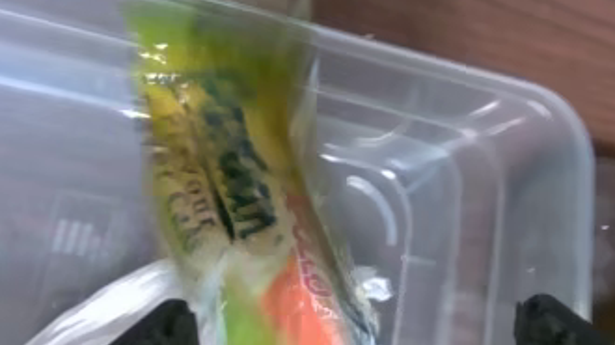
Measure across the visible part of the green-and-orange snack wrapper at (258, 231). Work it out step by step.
True size ~ 3.9 cm
Edge pixels: (171, 253), (318, 216)
Size in pixels = sqrt((318 - 171)**2 + (253 - 216)**2) = 152 px
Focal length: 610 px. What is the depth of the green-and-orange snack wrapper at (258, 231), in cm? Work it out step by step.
Distance from the camera = focal length * true size / size in pixels = 610 * 3.9 / 152 = 15.7 cm
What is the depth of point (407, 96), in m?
0.255
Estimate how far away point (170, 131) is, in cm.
15.2
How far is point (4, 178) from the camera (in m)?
0.209
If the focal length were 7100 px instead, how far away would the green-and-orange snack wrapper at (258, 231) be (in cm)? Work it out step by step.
Distance from the camera = focal length * true size / size in pixels = 7100 * 3.9 / 152 = 182.2 cm
